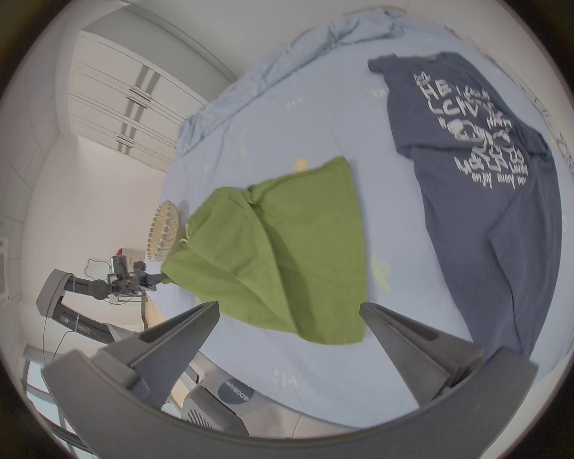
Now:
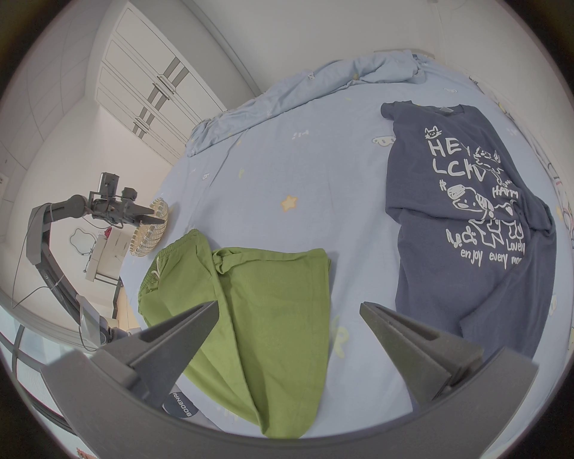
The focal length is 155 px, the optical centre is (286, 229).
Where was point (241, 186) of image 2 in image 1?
[247, 163]
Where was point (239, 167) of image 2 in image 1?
[239, 147]
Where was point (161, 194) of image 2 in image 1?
[165, 197]
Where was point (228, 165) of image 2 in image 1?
[228, 149]
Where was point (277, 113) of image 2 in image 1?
[263, 90]
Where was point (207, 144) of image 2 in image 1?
[198, 138]
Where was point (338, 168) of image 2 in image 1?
[342, 124]
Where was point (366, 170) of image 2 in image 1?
[369, 120]
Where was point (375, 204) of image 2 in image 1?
[385, 147]
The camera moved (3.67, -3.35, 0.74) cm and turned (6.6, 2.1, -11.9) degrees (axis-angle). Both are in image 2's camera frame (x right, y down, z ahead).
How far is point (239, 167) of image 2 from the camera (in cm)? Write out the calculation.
Same point in image 1: (239, 147)
Lens distortion: too large to triangulate
Depth ≈ 45.6 cm
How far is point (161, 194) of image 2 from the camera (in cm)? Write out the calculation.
Same point in image 1: (165, 197)
Lens distortion: too large to triangulate
Depth ≈ 85.5 cm
